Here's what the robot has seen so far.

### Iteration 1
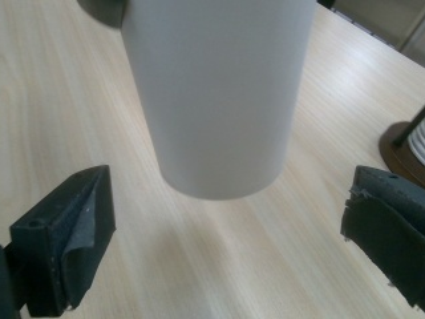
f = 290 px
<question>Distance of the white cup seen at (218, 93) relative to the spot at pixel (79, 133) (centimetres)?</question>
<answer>13.9cm.</answer>
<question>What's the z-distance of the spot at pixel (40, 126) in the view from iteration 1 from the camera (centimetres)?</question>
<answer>18.6cm.</answer>
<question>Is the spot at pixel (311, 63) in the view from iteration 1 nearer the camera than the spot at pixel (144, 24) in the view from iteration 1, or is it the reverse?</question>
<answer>The spot at pixel (144, 24) in the view from iteration 1.</answer>

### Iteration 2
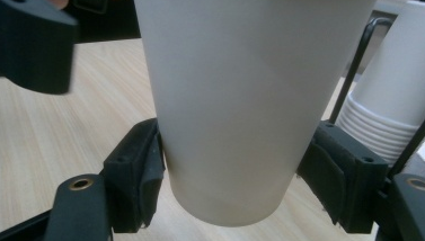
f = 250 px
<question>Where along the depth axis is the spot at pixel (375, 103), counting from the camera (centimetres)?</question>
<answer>21.5cm.</answer>

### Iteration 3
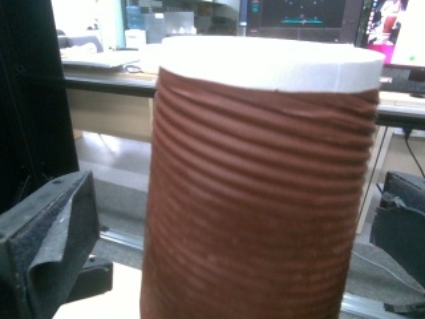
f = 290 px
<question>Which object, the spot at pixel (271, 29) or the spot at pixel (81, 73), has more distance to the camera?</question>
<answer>The spot at pixel (271, 29).</answer>
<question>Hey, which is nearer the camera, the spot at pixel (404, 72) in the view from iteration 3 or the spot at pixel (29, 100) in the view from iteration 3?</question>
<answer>The spot at pixel (29, 100) in the view from iteration 3.</answer>
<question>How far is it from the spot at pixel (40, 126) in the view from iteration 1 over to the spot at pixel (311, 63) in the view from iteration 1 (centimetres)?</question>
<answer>30.3cm.</answer>
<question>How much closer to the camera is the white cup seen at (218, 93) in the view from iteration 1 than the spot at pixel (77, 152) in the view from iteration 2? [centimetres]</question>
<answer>13.4cm.</answer>
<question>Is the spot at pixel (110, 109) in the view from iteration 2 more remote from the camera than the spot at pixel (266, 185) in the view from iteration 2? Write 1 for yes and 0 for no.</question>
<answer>1</answer>
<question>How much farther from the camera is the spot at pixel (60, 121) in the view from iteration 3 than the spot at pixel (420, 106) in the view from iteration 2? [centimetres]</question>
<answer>108.1cm.</answer>
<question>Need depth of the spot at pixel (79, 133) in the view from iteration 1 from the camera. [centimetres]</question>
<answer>19.0cm.</answer>
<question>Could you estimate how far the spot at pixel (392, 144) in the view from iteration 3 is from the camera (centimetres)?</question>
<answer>131.7cm.</answer>
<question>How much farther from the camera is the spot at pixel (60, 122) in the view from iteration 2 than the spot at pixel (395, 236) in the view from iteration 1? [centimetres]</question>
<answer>17.4cm.</answer>
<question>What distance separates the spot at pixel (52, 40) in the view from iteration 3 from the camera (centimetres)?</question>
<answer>116.6cm.</answer>
